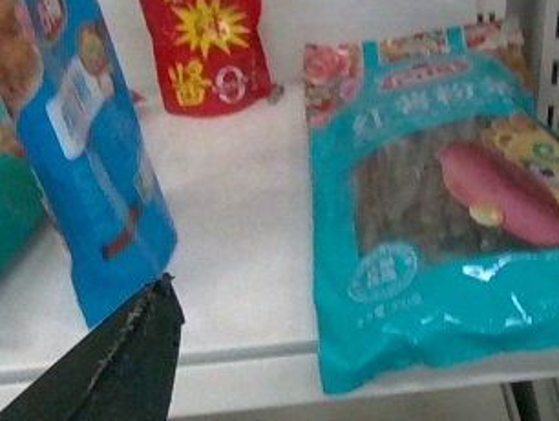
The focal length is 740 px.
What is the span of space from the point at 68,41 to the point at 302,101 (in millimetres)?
283

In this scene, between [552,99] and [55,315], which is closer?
[55,315]

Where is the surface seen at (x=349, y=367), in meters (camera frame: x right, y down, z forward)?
(0.036, 0.078, 0.376)

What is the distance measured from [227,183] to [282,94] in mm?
150

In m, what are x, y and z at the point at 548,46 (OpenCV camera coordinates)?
(0.261, -0.159, 0.679)

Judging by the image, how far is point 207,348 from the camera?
421mm

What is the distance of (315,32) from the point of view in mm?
678

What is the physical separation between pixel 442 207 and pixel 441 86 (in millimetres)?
159

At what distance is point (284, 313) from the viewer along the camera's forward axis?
0.43m

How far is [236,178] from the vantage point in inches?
22.53

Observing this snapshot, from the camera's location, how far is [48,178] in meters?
0.39

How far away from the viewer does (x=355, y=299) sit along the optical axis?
1.330ft

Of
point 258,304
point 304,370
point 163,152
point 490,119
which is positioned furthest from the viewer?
point 163,152

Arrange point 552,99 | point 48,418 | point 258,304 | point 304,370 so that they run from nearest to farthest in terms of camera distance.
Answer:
point 48,418 → point 304,370 → point 258,304 → point 552,99

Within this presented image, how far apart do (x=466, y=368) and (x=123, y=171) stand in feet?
0.74

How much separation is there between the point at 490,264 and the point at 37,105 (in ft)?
0.79

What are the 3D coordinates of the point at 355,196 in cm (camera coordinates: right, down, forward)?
(5.1, -0.9, 49.1)

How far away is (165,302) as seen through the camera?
99mm

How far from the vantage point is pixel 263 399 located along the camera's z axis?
0.42 m

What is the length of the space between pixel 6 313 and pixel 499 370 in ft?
0.94

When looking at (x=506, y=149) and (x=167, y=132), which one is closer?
(x=506, y=149)

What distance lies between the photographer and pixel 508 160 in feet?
1.52

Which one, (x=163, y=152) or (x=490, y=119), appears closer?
(x=490, y=119)
